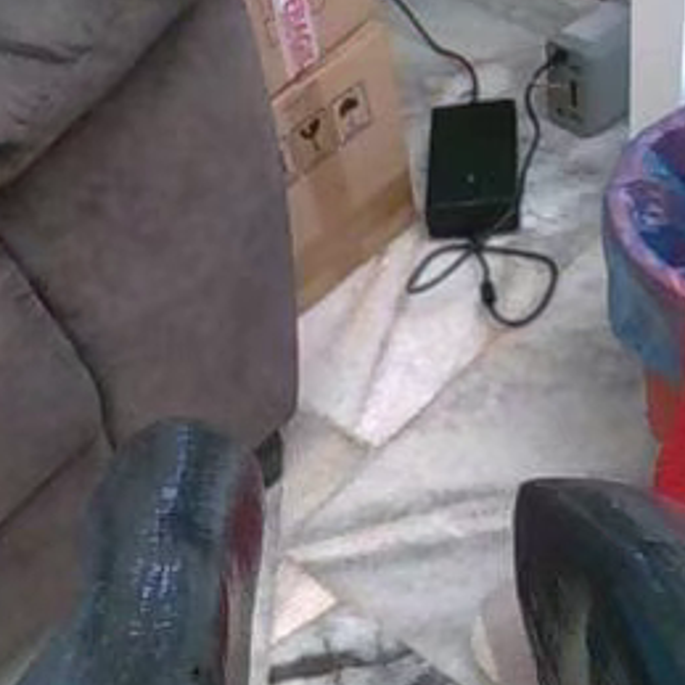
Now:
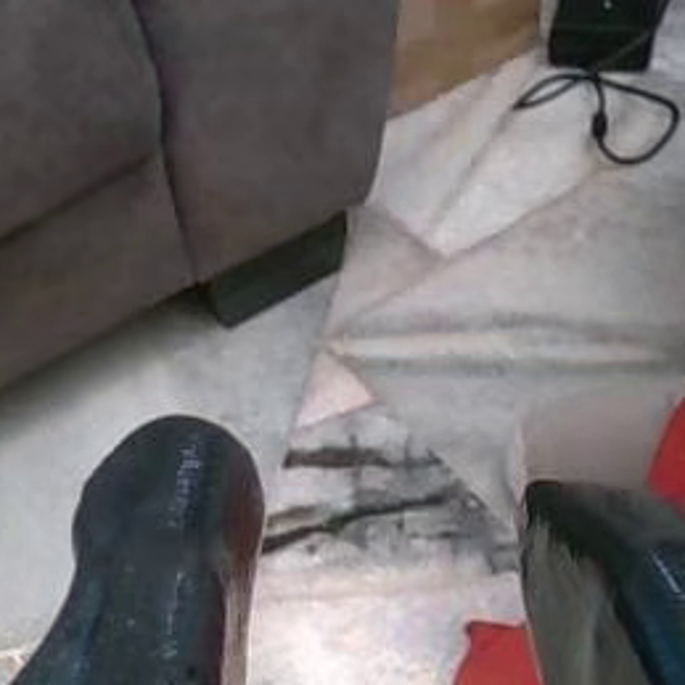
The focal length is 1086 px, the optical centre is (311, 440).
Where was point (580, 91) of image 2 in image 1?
[465, 265]
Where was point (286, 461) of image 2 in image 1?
[271, 678]
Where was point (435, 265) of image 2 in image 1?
[367, 456]
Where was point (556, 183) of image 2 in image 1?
[461, 355]
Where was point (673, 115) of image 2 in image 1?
[551, 269]
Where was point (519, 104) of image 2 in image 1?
[412, 285]
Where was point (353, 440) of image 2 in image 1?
[327, 645]
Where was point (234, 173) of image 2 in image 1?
hidden
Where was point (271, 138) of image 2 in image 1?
[200, 395]
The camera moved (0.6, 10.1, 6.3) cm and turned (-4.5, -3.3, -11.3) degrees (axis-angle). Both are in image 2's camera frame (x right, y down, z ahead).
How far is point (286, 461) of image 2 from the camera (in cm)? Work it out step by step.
Same point in image 1: (271, 678)
Lens distortion: small
With the camera's turn undone = (271, 678) rotated by (4.5, 3.3, 11.3) degrees = (296, 584)
Disparity in y = 584 - 461 = 123 px
Pixels from centre = 584 - 440 = 144 px
Depth = (focal length × move down - pixels from centre × move ahead) / disparity = (1086 × 10.1 - 144 × 6.3) / 123 = (10968.6 - 907.2) / 123 = 10061.4 / 123 = 81.8 cm
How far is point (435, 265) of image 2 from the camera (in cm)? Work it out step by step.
Same point in image 1: (367, 456)
Lens distortion: small
With the camera's turn undone = (367, 456) rotated by (4.5, 3.3, 11.3) degrees = (434, 388)
Disparity in y = 388 - 265 = 123 px
Pixels from centre = 388 - 440 = -52 px
Depth = (focal length × move down - pixels from centre × move ahead) / disparity = (1086 × 10.1 - (-52) × 6.3) / 123 = (10968.6 - (-327.6)) / 123 = 11296.2 / 123 = 91.8 cm
